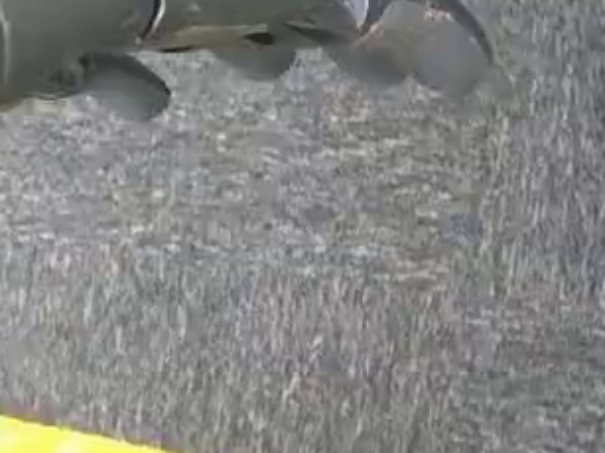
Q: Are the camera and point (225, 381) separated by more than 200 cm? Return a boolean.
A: false
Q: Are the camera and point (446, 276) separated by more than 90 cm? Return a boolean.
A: false
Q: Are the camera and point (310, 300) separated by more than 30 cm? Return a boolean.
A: true
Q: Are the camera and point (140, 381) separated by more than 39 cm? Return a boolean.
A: true
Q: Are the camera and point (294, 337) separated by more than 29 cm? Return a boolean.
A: true
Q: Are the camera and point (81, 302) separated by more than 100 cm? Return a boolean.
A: false
